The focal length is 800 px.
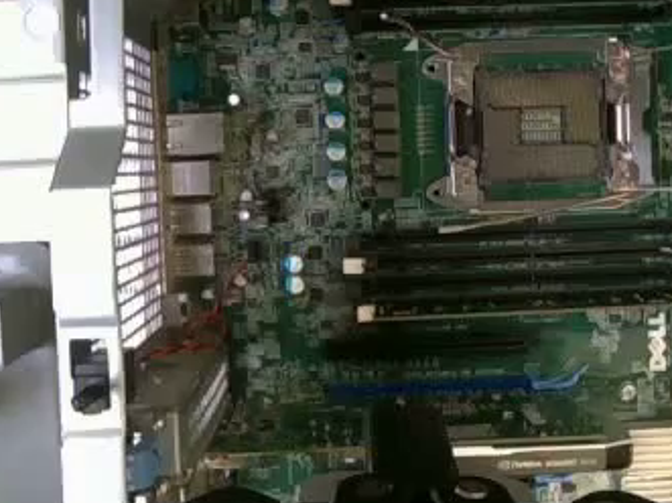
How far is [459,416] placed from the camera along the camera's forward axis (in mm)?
322

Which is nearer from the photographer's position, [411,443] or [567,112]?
[411,443]

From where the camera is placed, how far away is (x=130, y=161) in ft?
0.79

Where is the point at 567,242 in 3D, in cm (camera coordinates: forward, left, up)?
(35.2, -10.2, 0.4)

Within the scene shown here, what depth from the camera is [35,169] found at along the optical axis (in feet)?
1.23

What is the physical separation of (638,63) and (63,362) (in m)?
0.27

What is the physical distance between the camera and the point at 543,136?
352 mm

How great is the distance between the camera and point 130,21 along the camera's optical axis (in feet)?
0.77

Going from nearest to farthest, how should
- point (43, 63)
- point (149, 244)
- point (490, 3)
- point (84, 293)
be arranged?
point (84, 293) < point (149, 244) < point (490, 3) < point (43, 63)

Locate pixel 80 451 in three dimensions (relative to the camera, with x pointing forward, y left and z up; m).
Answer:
(0.214, 0.067, -0.052)

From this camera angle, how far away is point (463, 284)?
0.35 m

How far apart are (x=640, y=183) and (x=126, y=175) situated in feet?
0.76

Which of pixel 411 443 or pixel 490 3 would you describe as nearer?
pixel 411 443

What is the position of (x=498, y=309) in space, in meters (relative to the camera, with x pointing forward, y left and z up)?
(0.348, -0.070, -0.025)

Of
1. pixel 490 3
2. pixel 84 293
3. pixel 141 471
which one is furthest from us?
pixel 490 3

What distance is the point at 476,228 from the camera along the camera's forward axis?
35.4 centimetres

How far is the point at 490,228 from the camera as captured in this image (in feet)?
1.16

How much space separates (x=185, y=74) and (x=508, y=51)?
0.470 feet

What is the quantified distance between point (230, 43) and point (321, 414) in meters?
0.17

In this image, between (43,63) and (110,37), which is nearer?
(110,37)

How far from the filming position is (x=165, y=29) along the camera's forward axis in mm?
346

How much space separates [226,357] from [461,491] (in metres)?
0.26

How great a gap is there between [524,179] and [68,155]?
0.21 metres
